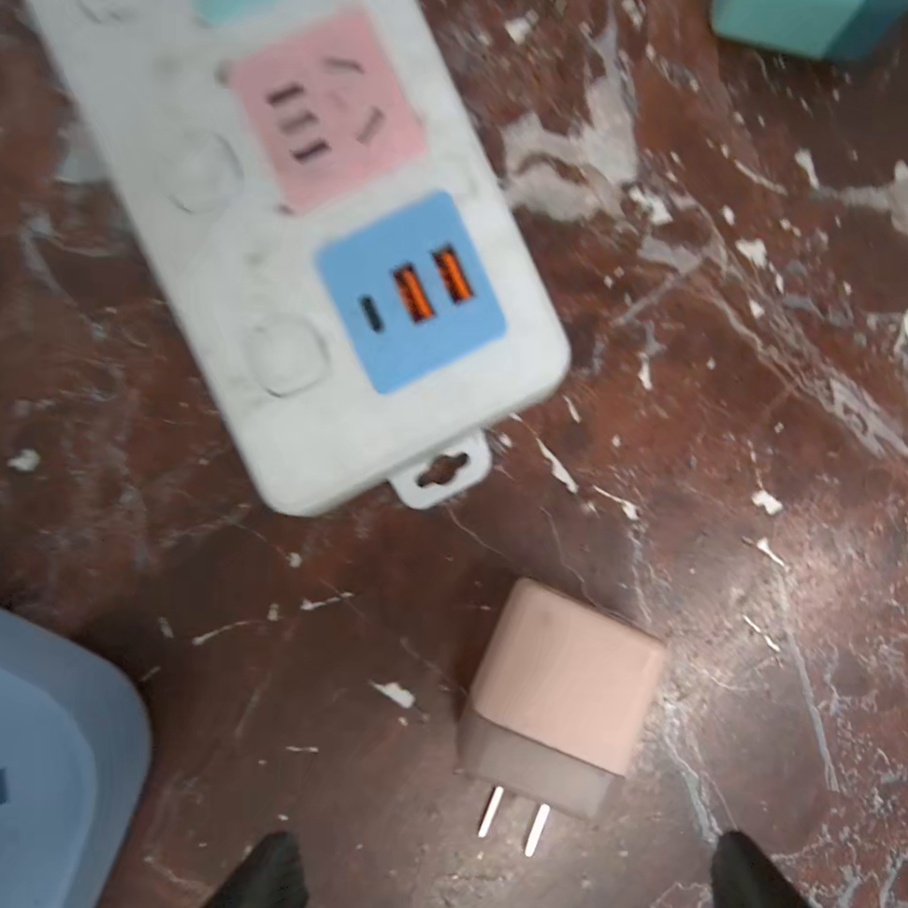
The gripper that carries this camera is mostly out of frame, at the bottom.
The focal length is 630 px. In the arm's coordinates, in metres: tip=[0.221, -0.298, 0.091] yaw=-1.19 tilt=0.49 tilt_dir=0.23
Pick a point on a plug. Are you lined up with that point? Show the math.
Plug: at (571, 668)
Going straight down, the gripper lands at: (484, 740)
Gap right in the picture ~ 0.022 m
Gap up in the picture ~ 0.016 m
Picture right, in the arm's axes = (cos(yaw), sin(yaw)) = (cos(-1.19), sin(-1.19)) = (0.372, -0.928)
Picture up, in the arm's axes = (-sin(yaw), cos(yaw)) = (0.928, 0.372)
Move = gap right * picture right + gap up * picture up = 0.022 * (0.372, -0.928) + 0.016 * (0.928, 0.372) = (0.023, -0.014) m
Goal = tip + move = (0.221, -0.298) + (0.023, -0.014) = (0.244, -0.312) m
Length of the move = sqrt(0.023**2 + (-0.014)**2) = 0.027 m
Lined up (within 0.02 m)? 0.027 >= 0.02, so no
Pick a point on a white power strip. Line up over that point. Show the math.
White power strip: at (253, 72)
Going straight down, the gripper lands at: (484, 740)
Gap right in the picture ~ -0.051 m
Gap up in the picture ~ 0.143 m
Picture right, in the arm's axes = (cos(yaw), sin(yaw)) = (cos(-1.19), sin(-1.19)) = (0.372, -0.928)
Picture up, in the arm's axes = (-sin(yaw), cos(yaw)) = (0.928, 0.372)
Move = gap right * picture right + gap up * picture up = -0.051 * (0.372, -0.928) + 0.143 * (0.928, 0.372) = (0.114, 0.101) m
Goal = tip + move = (0.221, -0.298) + (0.114, 0.101) = (0.335, -0.197) m
Length of the move = sqrt(0.114**2 + 0.101**2) = 0.152 m
Lined up before moving (within 0.02 m)? 0.152 >= 0.02, so no
